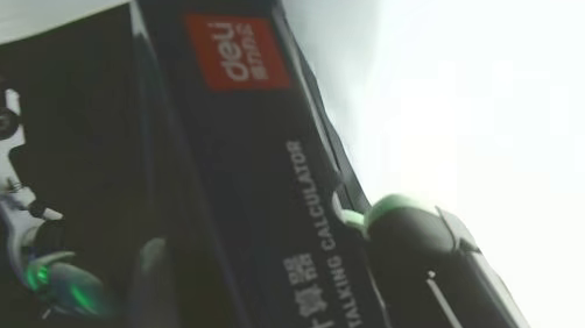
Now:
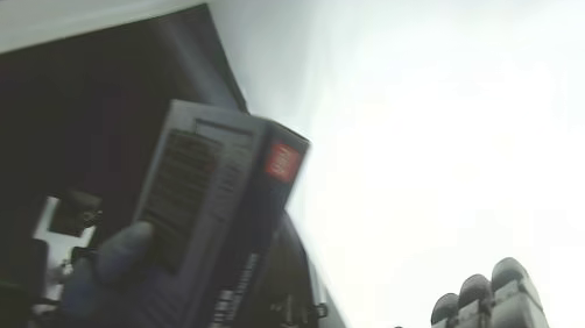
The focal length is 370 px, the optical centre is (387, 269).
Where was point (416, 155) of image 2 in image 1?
[526, 123]
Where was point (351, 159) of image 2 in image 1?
[435, 140]
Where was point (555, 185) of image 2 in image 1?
out of view
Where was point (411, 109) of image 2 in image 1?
[520, 58]
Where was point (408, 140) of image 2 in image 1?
[514, 103]
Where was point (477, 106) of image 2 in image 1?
out of view
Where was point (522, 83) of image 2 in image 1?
out of view
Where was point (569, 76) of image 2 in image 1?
out of view
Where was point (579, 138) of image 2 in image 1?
out of view
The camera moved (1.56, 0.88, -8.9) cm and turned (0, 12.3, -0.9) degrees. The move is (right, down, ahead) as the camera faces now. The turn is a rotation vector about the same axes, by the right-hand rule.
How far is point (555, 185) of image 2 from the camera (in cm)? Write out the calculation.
In image 1: out of view, so can't triangulate
Depth by eye ≈ 30.3 cm
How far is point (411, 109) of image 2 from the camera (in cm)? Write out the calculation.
In image 1: (520, 58)
Lens distortion: too large to triangulate
Depth by eye ≈ 35.1 cm
